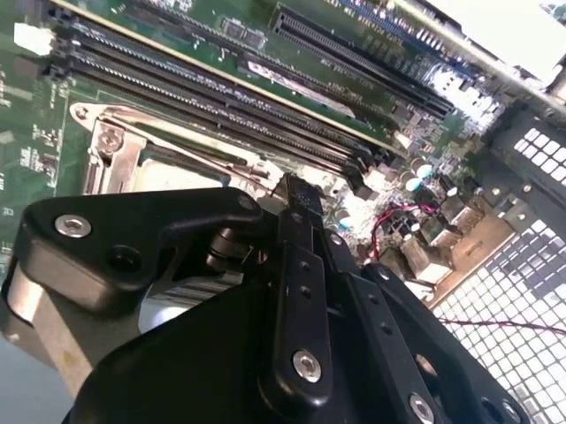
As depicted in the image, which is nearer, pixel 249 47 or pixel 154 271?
pixel 154 271

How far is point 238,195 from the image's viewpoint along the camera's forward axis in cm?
11.5

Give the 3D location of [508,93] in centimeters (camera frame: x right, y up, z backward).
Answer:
(10.9, 5.7, -16.7)

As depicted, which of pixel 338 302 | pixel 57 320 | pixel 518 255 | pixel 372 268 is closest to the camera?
pixel 57 320

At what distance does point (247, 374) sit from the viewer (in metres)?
0.064

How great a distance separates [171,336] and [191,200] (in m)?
0.043

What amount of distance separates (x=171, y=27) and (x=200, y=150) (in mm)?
54

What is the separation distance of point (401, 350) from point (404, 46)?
12.6 cm

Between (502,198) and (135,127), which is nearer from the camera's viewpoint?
(135,127)

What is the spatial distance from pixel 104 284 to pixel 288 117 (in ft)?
0.381

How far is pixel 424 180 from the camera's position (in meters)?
0.195

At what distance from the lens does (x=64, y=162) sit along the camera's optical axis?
0.160m

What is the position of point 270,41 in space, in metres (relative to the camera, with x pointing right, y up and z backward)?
(-0.005, 0.068, -0.139)

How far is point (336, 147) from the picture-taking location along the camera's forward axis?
0.554 ft

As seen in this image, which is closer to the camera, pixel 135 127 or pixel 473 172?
pixel 135 127

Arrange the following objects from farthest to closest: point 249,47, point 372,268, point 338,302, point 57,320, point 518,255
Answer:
point 518,255
point 249,47
point 372,268
point 338,302
point 57,320

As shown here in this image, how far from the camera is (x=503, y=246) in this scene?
185 mm

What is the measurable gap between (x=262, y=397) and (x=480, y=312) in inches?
6.69

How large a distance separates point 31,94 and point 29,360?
13.1 centimetres

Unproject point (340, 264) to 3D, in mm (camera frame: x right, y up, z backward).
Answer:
(18, -17, -109)

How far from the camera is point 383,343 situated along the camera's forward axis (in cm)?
7.5

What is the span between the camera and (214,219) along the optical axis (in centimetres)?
9.7

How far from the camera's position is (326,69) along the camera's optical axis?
0.149m
